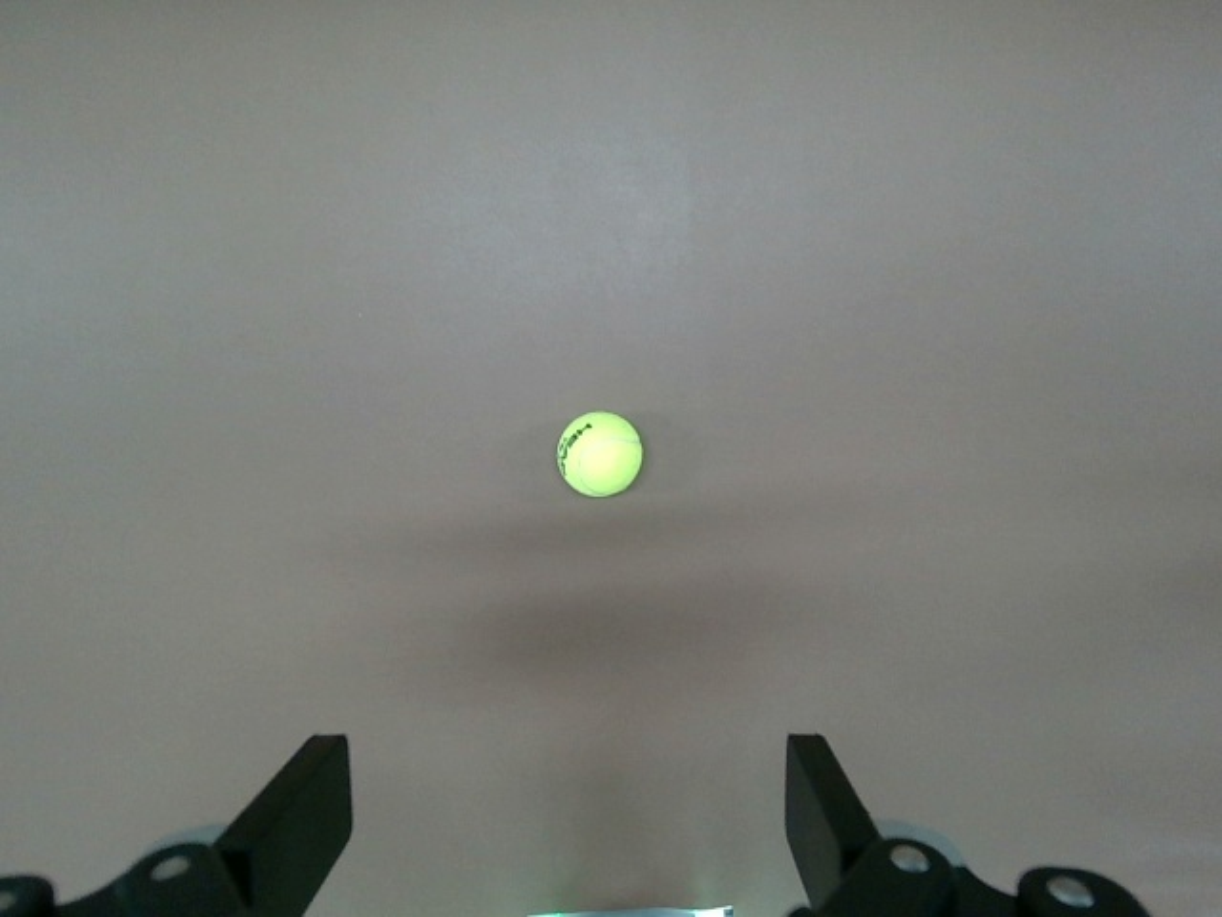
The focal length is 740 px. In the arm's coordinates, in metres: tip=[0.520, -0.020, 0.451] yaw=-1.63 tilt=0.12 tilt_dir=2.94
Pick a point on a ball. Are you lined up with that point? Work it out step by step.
Ball: pixel (600, 449)
Spot straight below the gripper: (611, 441)
Gap right in the image ≈ -0.009 m
Gap up in the image ≈ -0.007 m
Image right, in the arm's axes = (cos(yaw), sin(yaw)) = (cos(-1.63), sin(-1.63)) = (-0.059, -0.998)
Image up, in the arm's axes = (-sin(yaw), cos(yaw)) = (0.998, -0.059)
Move = gap right · image right + gap up · image up = -0.009 · (-0.059, -0.998) + (-0.007) · (0.998, -0.059) = (-0.006, 0.009) m
Goal = tip + move = (0.520, -0.020) + (-0.006, 0.009) = (0.514, -0.011) m
Length of the move = √((-0.006)² + 0.009²) = 0.011 m
Lined up (within 0.02 m)? 0.011 < 0.02, so yes
